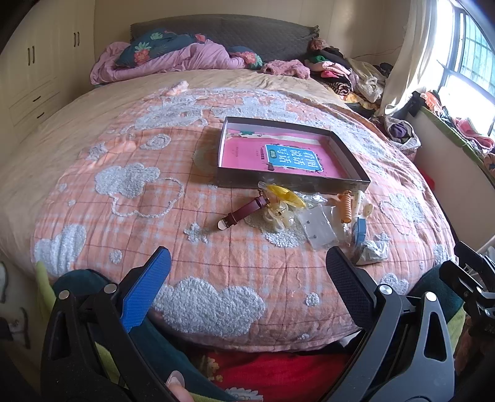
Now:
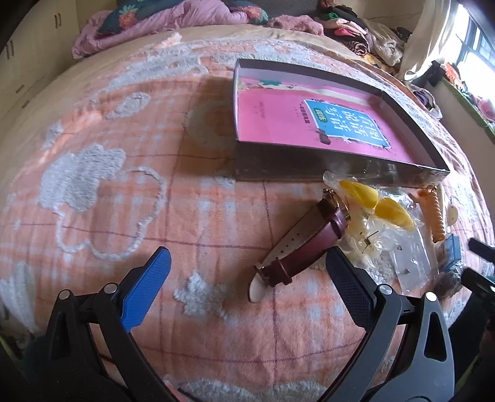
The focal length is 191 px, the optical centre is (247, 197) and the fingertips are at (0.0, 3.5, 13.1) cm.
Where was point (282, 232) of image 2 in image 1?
[237, 209]
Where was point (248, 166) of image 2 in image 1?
[223, 179]
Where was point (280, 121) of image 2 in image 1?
[246, 158]
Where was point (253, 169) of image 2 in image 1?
[225, 181]
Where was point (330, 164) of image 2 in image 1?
[267, 179]
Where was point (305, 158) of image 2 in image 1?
[252, 176]
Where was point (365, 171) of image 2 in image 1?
[291, 182]
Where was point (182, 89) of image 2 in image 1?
[191, 136]
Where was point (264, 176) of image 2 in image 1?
[231, 185]
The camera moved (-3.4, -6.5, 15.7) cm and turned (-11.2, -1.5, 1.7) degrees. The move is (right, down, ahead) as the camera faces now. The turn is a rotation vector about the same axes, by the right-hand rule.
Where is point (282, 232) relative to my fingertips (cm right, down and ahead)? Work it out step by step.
Match in image 1: (237, 209)
Lens distortion: small
Corrected for the turn = (237, 209) rotated by (11.2, 1.5, -1.7) degrees = (242, 172)
Disparity in y = 172 - 232 = -60 px
Pixels from centre = 172 - 197 = -25 px
Depth = (focal length · move down - pixels from centre · move ahead) / disparity = (191 · (-6.5) - (-25) · 15.7) / (-60) = (-1241.5 - (-392.5)) / (-60) = -849 / (-60) = 14.2 cm
Right of the camera = (x - centre x) · depth / focal length = (282 - 247) · 14.2 / 191 = 2.6 cm
Down from the camera = (y - centre y) · depth / focal length = (232 - 197) · 14.2 / 191 = 2.6 cm
Offset = (right, down, depth) - fingertips = (2.6, 2.6, 14.2) - (0.0, 3.5, 13.1) = (2.6, -0.9, 1.1) cm
Between the fingers? maybe
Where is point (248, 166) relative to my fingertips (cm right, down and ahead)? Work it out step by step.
Match in image 1: (223, 179)
Lens distortion: small
Corrected for the turn = (223, 179) rotated by (11.2, 1.5, -1.7) degrees = (226, 141)
Disparity in y = 141 - 166 = -25 px
Pixels from centre = 141 - 197 = -56 px
Depth = (focal length · move down - pixels from centre · move ahead) / disparity = (191 · (-6.5) - (-56) · 15.7) / (-25) = (-1241.5 - (-879.2)) / (-25) = -362.3 / (-25) = 14.5 cm
Right of the camera = (x - centre x) · depth / focal length = (248 - 247) · 14.5 / 191 = 0.1 cm
Down from the camera = (y - centre y) · depth / focal length = (166 - 197) · 14.5 / 191 = -2.4 cm
Offset = (right, down, depth) - fingertips = (0.1, -2.4, 14.5) - (0.0, 3.5, 13.1) = (0.1, -5.9, 1.4) cm
Between the fingers? no
